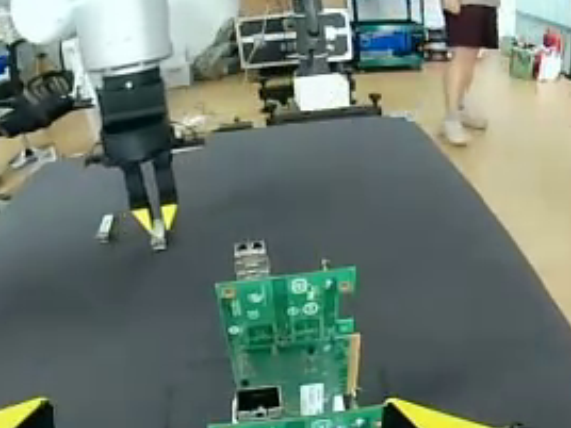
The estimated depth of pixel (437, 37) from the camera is 3.88m.
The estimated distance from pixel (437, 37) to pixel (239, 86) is 2.04m.
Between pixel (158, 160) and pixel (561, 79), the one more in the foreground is pixel (158, 160).
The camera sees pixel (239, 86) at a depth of 3.22m.
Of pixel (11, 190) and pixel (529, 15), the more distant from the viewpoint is pixel (529, 15).
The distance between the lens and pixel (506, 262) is 0.42m.
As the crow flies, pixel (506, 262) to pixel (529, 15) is 4.73m.
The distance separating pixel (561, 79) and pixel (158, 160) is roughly 4.27m.
